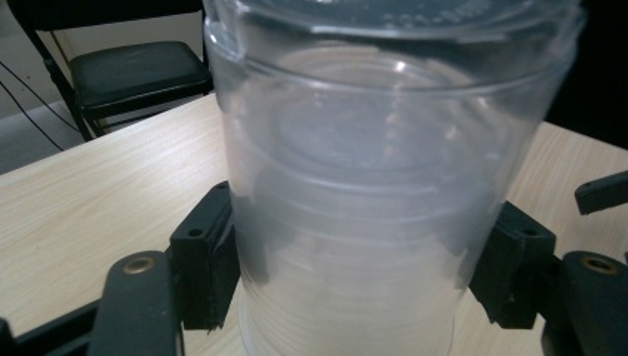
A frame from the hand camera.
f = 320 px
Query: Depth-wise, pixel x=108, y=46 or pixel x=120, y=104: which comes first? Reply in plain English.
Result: Between pixel x=108, y=46 and pixel x=120, y=104, the one closer to the camera is pixel x=120, y=104.
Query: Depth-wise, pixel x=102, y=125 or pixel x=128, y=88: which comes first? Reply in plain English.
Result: Between pixel x=102, y=125 and pixel x=128, y=88, the one closer to the camera is pixel x=128, y=88.
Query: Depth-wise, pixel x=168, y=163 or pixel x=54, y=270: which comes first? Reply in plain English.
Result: Between pixel x=168, y=163 and pixel x=54, y=270, the one closer to the camera is pixel x=54, y=270.
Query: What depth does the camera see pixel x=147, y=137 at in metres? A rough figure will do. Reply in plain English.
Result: The range from the camera to pixel x=147, y=137 is 0.36 meters.
